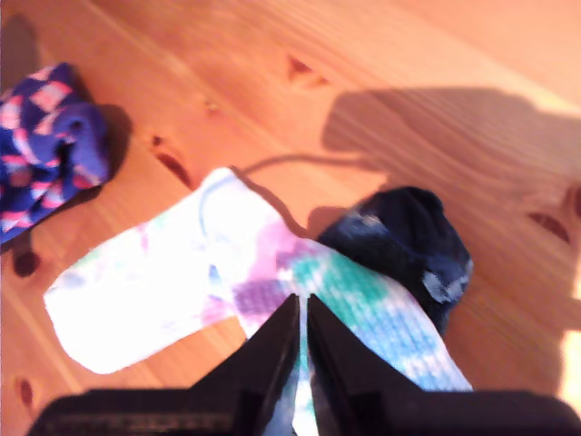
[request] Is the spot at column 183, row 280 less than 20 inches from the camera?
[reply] Yep
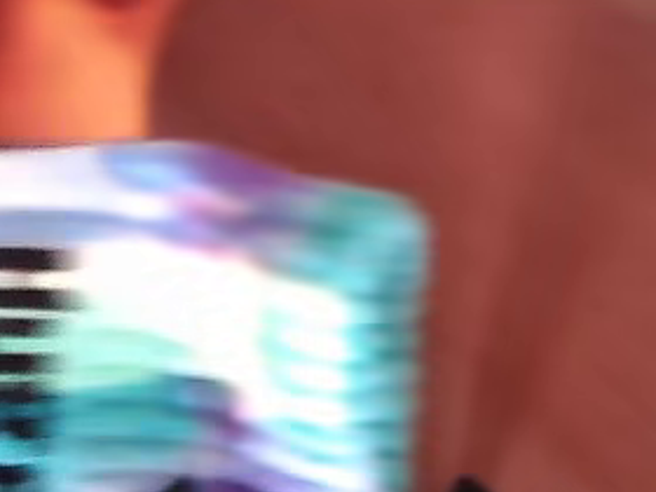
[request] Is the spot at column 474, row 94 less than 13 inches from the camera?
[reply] Yep
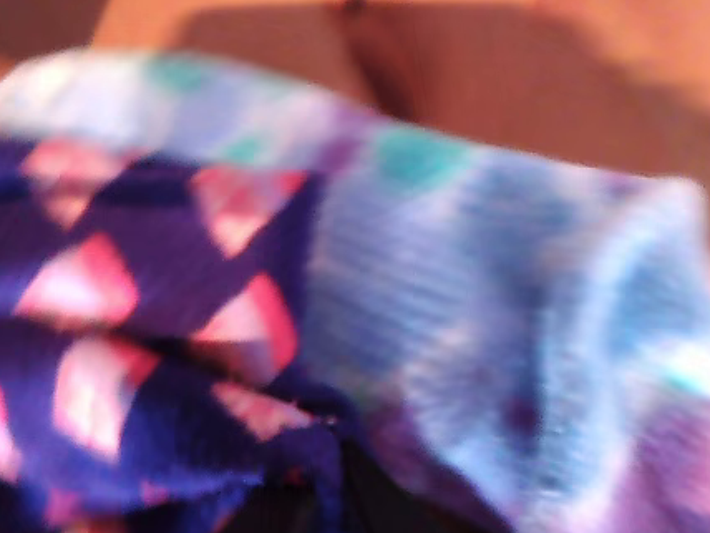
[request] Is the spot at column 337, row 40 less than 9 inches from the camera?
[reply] Yep
